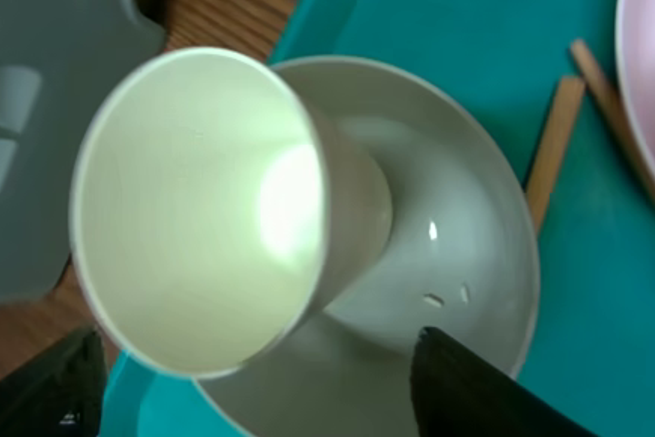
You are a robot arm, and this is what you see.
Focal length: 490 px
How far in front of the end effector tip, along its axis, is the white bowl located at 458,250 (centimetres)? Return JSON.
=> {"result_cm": 7.0}
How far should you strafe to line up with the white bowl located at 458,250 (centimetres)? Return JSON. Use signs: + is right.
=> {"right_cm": 6.9}
